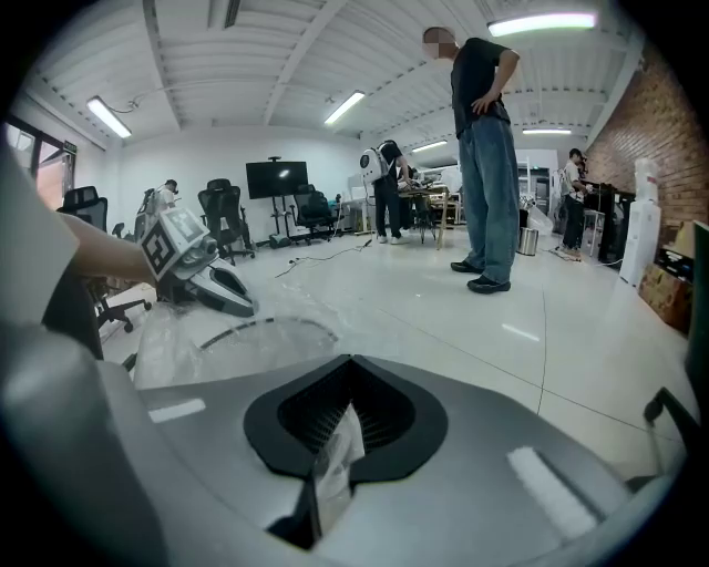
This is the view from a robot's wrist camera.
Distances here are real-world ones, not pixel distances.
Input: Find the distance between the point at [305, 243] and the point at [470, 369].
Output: 3.19 m
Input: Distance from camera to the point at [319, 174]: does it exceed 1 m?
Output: yes
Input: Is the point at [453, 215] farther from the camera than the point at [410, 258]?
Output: yes
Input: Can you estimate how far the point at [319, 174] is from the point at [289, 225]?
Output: 1.48 m
